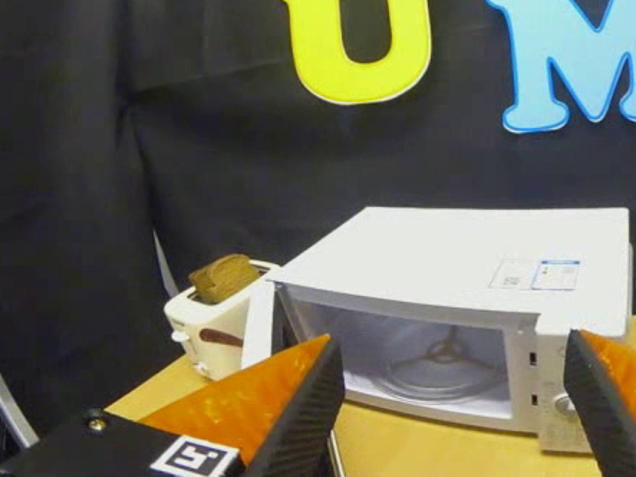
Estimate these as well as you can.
Guess how far the microwave oven at (464, 312) is from the lens. In inches, please. Answer in a sentence.

The depth is 16.4 inches.

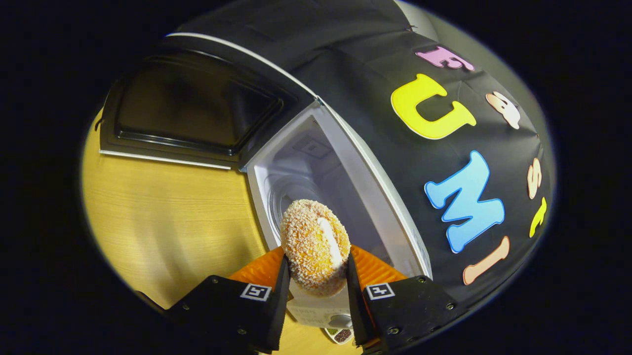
Guess how far the sugared bun at (315, 245) is from the lens. In inches, please. Answer in a sentence.

The depth is 4.2 inches.

